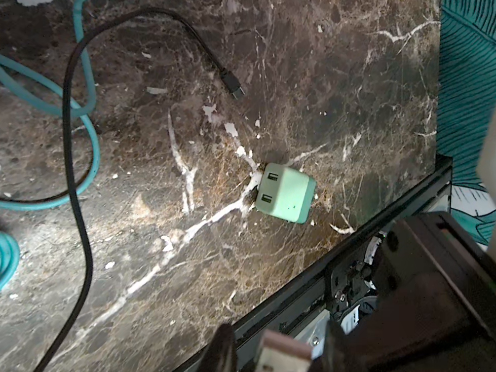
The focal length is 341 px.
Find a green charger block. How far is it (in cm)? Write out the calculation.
Position in the image: (287, 196)
Endpoints: (259, 185), (312, 201)
Span in the image = √((312 − 259)² + (201 − 185)²) = 55 px
Physical span ≈ 4.9 cm
Distance = focal length × physical span / span in the image = 341 × 4.9 / 55 = 30.4 cm
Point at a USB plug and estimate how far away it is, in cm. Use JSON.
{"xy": [281, 365], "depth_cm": 8.4}
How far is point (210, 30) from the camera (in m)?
0.244
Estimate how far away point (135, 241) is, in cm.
22.2
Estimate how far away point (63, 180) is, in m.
0.189
